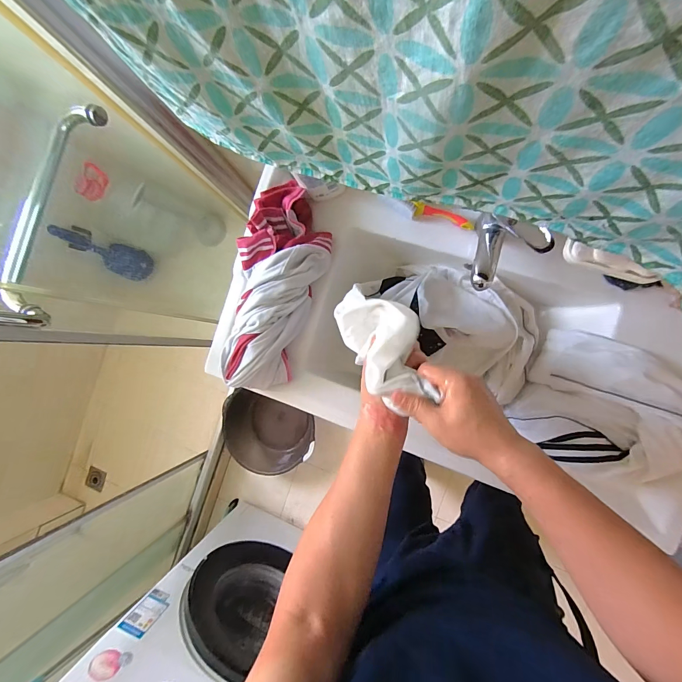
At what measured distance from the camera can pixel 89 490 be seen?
155.1cm

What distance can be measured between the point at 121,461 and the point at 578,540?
1805mm

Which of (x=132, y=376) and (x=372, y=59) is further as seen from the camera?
(x=132, y=376)

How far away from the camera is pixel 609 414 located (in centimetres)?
52.9

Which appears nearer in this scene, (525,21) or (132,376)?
(525,21)

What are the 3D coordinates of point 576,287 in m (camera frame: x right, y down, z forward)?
(0.413, -0.094, 0.598)

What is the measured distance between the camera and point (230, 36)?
22.9 cm

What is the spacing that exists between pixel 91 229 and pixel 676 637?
169.4cm

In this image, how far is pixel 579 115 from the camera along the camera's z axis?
194 millimetres

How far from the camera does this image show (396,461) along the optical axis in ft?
1.383

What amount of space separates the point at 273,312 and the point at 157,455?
132.6cm

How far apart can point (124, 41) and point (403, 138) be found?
0.219 meters

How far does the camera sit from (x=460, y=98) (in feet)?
0.666

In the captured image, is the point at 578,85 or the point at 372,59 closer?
the point at 578,85

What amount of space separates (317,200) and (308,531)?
1.725ft

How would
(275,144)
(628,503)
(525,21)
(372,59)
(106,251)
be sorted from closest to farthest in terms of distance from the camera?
(525,21), (372,59), (275,144), (628,503), (106,251)

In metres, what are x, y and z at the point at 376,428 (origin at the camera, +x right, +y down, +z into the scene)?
(0.044, 0.110, 0.428)

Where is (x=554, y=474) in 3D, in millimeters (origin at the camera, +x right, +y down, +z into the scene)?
(213, 133, 340)

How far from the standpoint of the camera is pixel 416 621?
328mm

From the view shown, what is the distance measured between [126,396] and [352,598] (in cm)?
165.3

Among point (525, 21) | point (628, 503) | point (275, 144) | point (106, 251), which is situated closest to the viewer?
point (525, 21)

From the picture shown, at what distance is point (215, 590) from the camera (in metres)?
0.982

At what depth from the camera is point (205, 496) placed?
1426 mm
